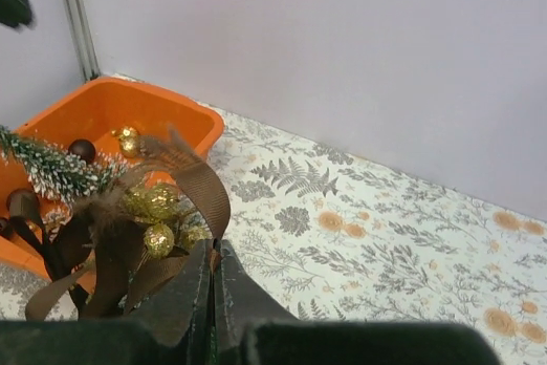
Were the photo printed and hung upside down on a wall, which of the brown ball at x=82, y=147 or the gold glitter ball at x=159, y=236 would be seen nearer the floor?
A) the gold glitter ball
B) the brown ball
B

Suppose a haze effect is added that grows stronger toward the bottom of the picture; which of the brown ball at x=82, y=147 or the gold glitter ball at x=159, y=236 looks hazier?
A) the gold glitter ball
B) the brown ball
A

Suppose a lens blur is added that grows stronger with distance from the camera. Which of the brown ball at x=82, y=147 or the gold glitter ball at x=159, y=236 would be more blurred?
A) the brown ball
B) the gold glitter ball
A

Cutting the print down the middle and keeping only the left piece, would you still have most of the gold glitter ball at x=159, y=236?
A) yes
B) no
A

